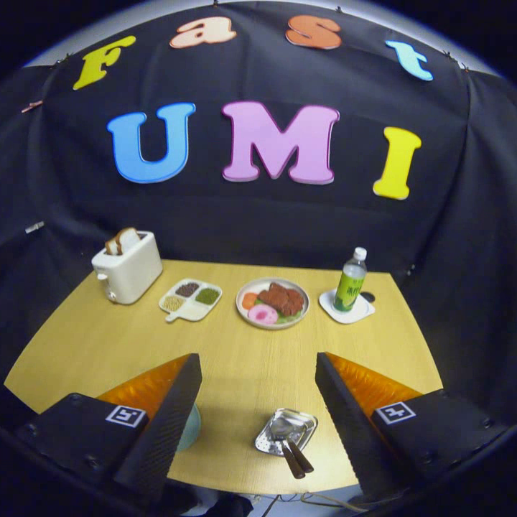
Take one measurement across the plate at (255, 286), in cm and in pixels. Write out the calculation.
Real size ≈ 20.2 cm
Edges: (236, 303), (309, 303)
Size in the image = 309 - 236 = 73 px
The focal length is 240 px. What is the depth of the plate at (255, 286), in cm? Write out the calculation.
Distance from the camera = focal length · real size / size in the image = 240 · 20.2 / 73 = 66.4 cm
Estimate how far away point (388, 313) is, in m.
0.576
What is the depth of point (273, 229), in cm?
80.5
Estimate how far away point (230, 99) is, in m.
0.524
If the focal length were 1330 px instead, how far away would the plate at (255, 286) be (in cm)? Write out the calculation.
Distance from the camera = focal length · real size / size in the image = 1330 · 20.2 / 73 = 368.0 cm
